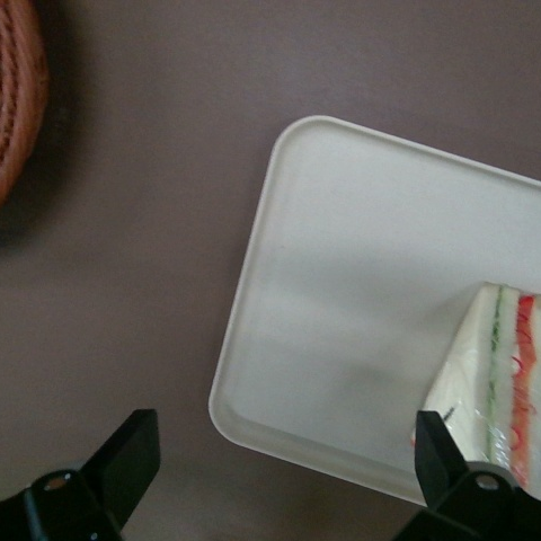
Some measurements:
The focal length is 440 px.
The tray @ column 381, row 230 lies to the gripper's right.
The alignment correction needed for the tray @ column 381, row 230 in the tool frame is 0.055 meters right and 0.059 meters up.
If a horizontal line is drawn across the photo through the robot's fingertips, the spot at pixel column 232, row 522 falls below it.
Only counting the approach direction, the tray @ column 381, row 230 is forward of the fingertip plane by 0.162 meters.
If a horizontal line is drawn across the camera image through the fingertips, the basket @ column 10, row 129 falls above it.
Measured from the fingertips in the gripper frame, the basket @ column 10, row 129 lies 0.187 meters left, 0.126 meters up and 0.138 meters forward.
